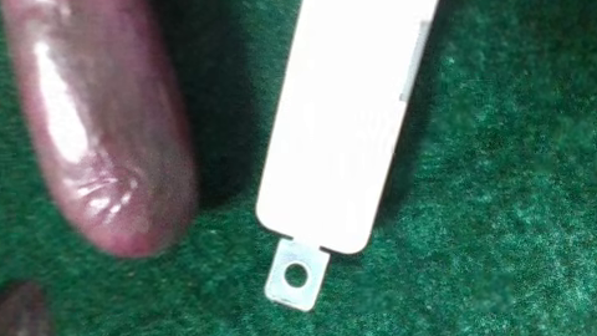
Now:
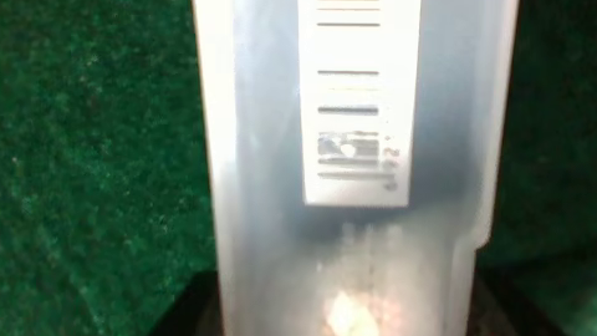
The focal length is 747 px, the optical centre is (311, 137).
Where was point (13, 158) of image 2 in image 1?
out of view
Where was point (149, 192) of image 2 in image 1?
out of view
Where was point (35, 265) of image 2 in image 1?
out of view
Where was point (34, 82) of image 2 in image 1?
out of view
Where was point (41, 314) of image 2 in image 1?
out of view
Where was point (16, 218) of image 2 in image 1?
out of view
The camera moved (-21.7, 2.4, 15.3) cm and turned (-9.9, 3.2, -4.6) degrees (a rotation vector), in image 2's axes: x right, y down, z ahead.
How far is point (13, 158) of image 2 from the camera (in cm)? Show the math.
Match in image 1: out of view, so can't triangulate
Estimated depth ≈ 19.3 cm
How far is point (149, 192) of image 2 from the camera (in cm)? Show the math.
Match in image 1: out of view, so can't triangulate
Estimated depth ≈ 18.7 cm
